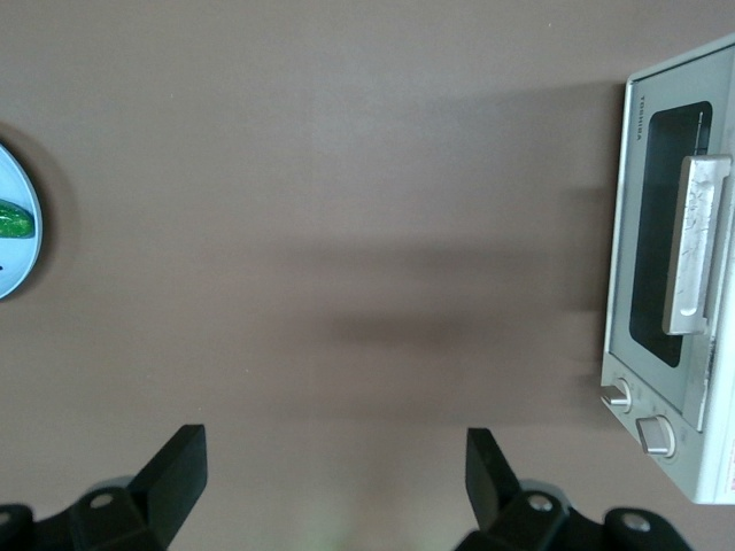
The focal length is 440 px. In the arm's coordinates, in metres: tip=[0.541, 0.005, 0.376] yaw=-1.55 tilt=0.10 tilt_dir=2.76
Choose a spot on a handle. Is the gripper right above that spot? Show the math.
Handle: at (701, 247)
Spot straight below the gripper: (378, 251)
Offset right in the picture: about 0.244 m
Offset up in the picture: about 0.032 m
Picture right, in the arm's axes = (cos(yaw), sin(yaw)) = (cos(-1.55), sin(-1.55)) = (0.021, -1.000)
Picture up, in the arm's axes = (-sin(yaw), cos(yaw)) = (1.000, 0.021)
Move = offset right * picture right + offset up * picture up = 0.244 * (0.021, -1.000) + 0.032 * (1.000, 0.021) = (0.037, -0.243) m
New position = tip + move = (0.541, 0.005) + (0.037, -0.243) = (0.578, -0.238) m
Distance to move = sqrt(0.037^2 + (-0.243)^2) = 0.246 m
Lined up (within 0.02 m)? 0.246 >= 0.02, so no
